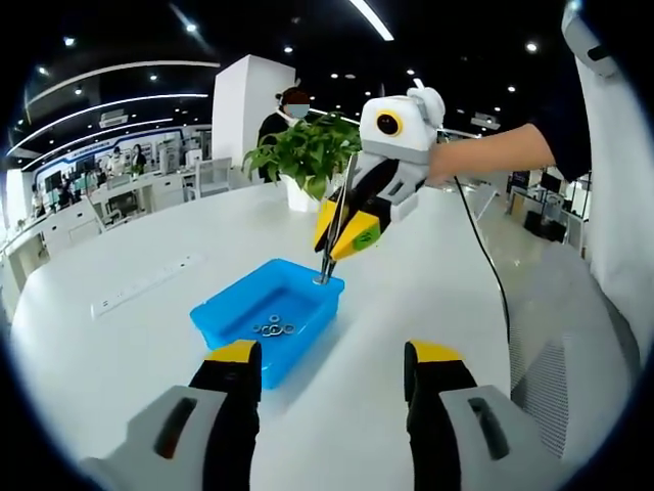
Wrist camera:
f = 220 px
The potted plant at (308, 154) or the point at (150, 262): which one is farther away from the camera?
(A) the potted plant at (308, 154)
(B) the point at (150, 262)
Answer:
(A)
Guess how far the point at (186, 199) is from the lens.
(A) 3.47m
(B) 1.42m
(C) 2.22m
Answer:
(C)
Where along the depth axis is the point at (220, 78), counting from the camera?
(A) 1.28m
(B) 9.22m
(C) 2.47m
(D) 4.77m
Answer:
(C)
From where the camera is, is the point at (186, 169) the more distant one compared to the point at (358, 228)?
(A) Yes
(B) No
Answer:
(A)
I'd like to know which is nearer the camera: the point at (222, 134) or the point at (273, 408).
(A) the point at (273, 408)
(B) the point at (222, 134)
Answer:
(A)
